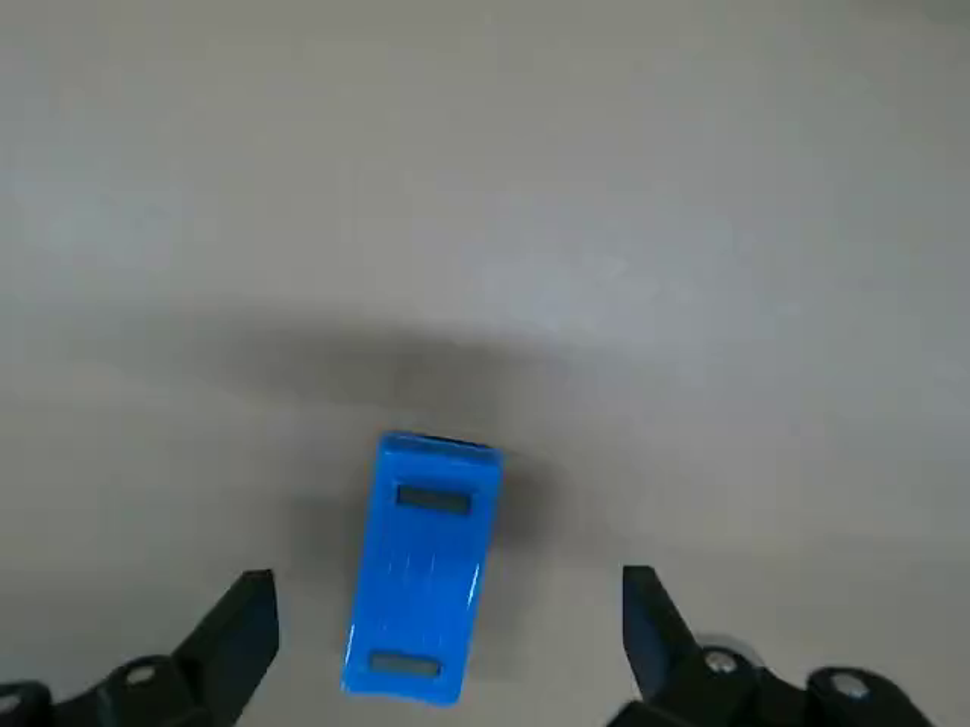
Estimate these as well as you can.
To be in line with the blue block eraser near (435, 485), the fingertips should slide 1.2 centimeters left.
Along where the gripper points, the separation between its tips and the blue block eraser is 8.1 centimeters.
